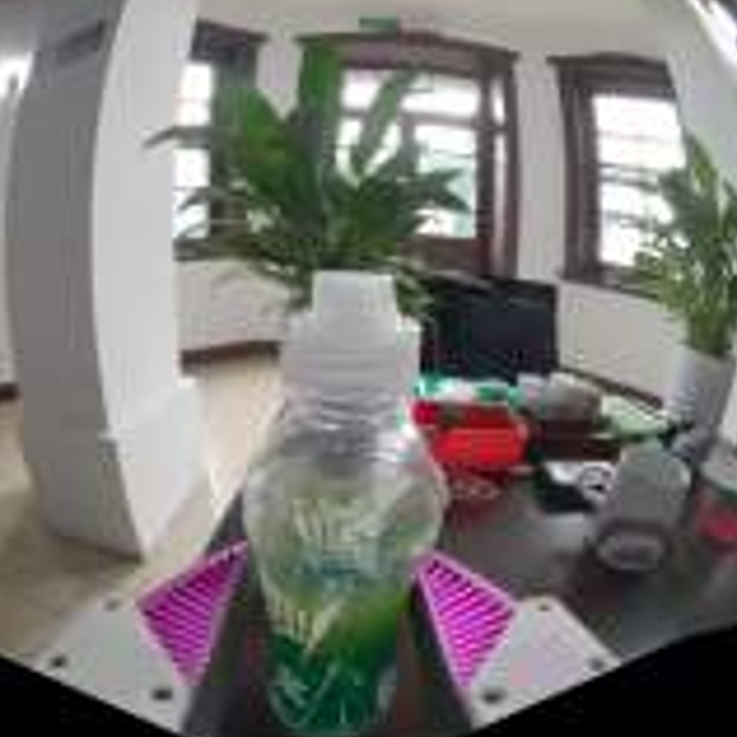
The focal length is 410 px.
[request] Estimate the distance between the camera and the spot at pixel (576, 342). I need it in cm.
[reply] Its depth is about 324.1 cm.
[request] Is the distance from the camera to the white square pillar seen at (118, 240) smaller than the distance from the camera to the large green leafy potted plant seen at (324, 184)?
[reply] no
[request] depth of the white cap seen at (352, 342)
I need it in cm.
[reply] Estimated at 8.4 cm.
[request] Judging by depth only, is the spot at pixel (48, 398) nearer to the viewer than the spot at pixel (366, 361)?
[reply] no
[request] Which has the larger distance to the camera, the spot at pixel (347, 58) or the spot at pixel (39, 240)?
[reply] That's the spot at pixel (347, 58).
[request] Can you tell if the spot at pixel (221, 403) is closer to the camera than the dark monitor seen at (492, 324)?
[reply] no
